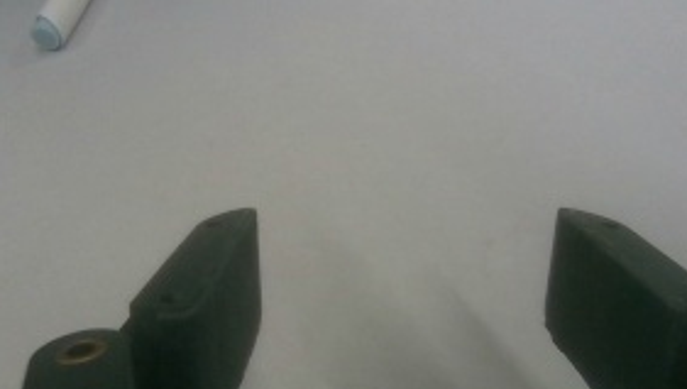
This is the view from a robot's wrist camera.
which farther the surface at <389, 265> or the surface at <262, 123>	The surface at <262, 123>.
more distant: the surface at <55, 236> or the surface at <218, 11>	The surface at <218, 11>.
viewer distance to the surface at <619, 106>	17 cm.
measured depth of the surface at <380, 81>	19 cm.
Distance (the surface at <262, 123>, the surface at <55, 236>)	7 cm.
3D dist the surface at <218, 11> to the surface at <619, 106>	16 cm.
